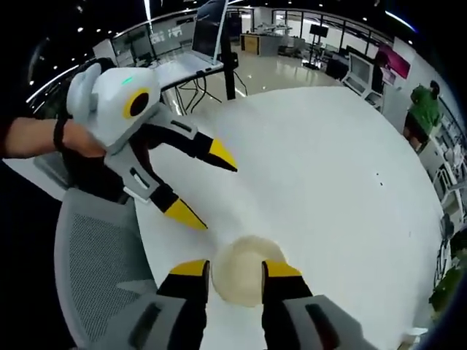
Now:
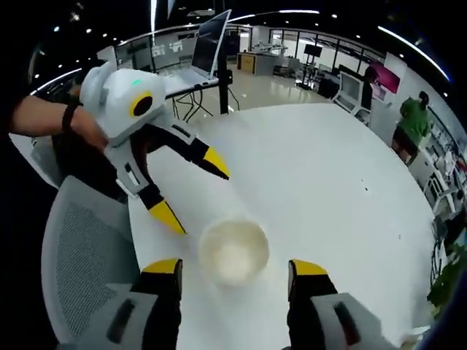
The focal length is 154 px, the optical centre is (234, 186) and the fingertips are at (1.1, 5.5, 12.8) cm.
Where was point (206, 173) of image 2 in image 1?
[213, 167]
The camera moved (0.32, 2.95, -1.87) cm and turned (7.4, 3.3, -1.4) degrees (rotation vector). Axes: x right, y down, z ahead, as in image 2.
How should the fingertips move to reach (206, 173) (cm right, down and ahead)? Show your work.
In image 1: (213, 167)
Lens distortion: small
Without the rotation = (213, 167) rotated by (-7.4, -3.3, 1.4) degrees = (204, 186)
Disparity in y = 186 − 173 = 13 px
Pixels from centre = 186 − 186 = 0 px
Depth = (focal length × move down − pixels from centre × move ahead) ÷ disparity = (154 × 2.95 − 0 × (-1.87)) ÷ 13 = (454.3 − 0) ÷ 13 = 454.3 ÷ 13 = 34.9 cm
Right of the camera = (x − centre x) × depth ÷ focal length = (206 − 234) × 34.9 ÷ 154 = -6.3 cm
Down from the camera = (y − centre y) × depth ÷ focal length = (173 − 186) × 34.9 ÷ 154 = -2.9 cm
Offset = (right, down, depth) − fingertips = (-6.3, -2.9, 34.9) − (1.1, 5.5, 12.8) = (-7.4, -8.4, 22.1) cm
Is that point where the fingertips would close? no
